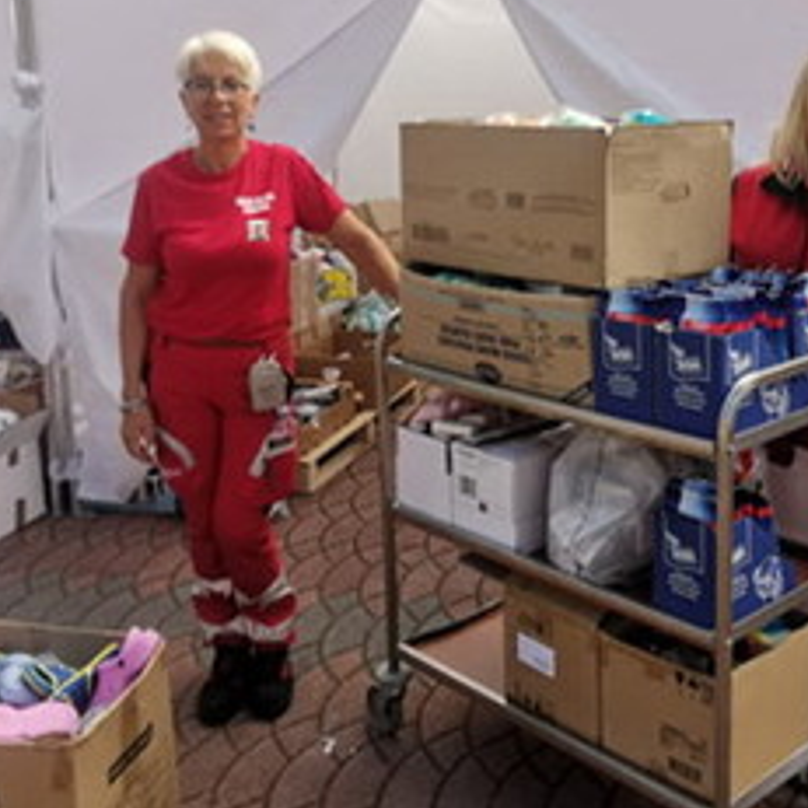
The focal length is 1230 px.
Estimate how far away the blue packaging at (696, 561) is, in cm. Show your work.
Edge pixels: (707, 478), (707, 628)
Physical size ≈ 30.0 cm
Size in the image = 628 − 478 = 150 px
Depth = focal length × physical size ÷ size in the image = 1230 × 30.0 ÷ 150 = 246.0 cm
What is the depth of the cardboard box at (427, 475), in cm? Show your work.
Edge pixels: (424, 431), (423, 514)
Physical size ≈ 20.4 cm
Size in the image = √((424 − 423)² + (514 − 431)²) = 83 px
Depth = focal length × physical size ÷ size in the image = 1230 × 20.4 ÷ 83 = 302.3 cm
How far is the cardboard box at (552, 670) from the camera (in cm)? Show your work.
Edge pixels: (510, 579), (597, 741)
Physical size ≈ 42.5 cm
Size in the image = √((597 − 510)² + (741 − 579)²) = 184 px
Depth = focal length × physical size ÷ size in the image = 1230 × 42.5 ÷ 184 = 284.1 cm
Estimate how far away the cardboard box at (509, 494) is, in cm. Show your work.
Edge pixels: (524, 436), (524, 555)
Physical size ≈ 27.2 cm
Size in the image = 555 − 436 = 119 px
Depth = focal length × physical size ÷ size in the image = 1230 × 27.2 ÷ 119 = 281.1 cm
